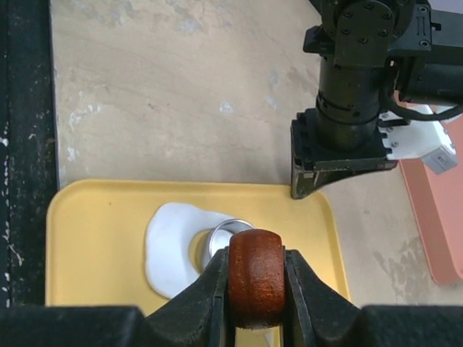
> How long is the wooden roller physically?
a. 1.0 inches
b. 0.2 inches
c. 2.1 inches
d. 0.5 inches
a
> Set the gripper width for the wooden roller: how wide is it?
0.6 inches.
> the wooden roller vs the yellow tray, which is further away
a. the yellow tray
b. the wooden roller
a
